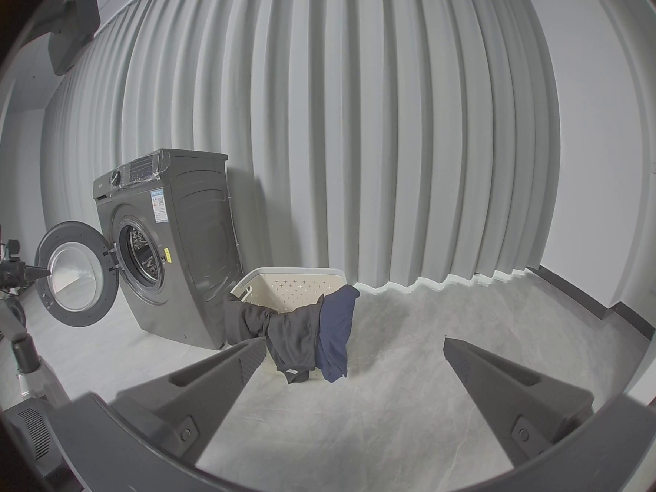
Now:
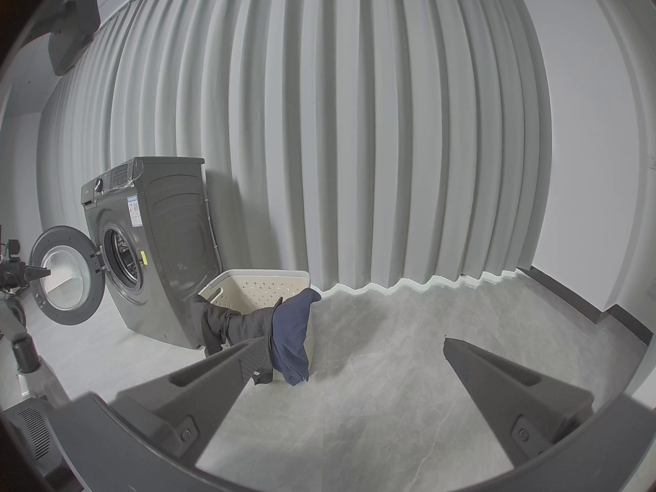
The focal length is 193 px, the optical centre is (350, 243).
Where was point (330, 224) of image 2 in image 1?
[353, 223]
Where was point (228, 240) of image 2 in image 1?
[248, 239]
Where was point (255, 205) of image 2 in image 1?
[278, 204]
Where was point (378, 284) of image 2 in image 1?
[397, 283]
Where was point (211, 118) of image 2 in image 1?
[233, 115]
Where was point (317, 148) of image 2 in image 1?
[343, 148]
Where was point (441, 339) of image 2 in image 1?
[462, 333]
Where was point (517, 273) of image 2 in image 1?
[526, 272]
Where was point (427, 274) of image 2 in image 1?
[444, 273]
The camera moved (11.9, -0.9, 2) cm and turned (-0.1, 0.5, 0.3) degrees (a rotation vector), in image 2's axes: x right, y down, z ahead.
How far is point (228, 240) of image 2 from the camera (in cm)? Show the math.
Match in image 1: (248, 239)
Lens distortion: too large to triangulate
Depth by eye ≈ 103.1 cm
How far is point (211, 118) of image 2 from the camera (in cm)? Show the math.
Match in image 1: (233, 115)
Lens distortion: too large to triangulate
Depth by eye ≈ 79.6 cm
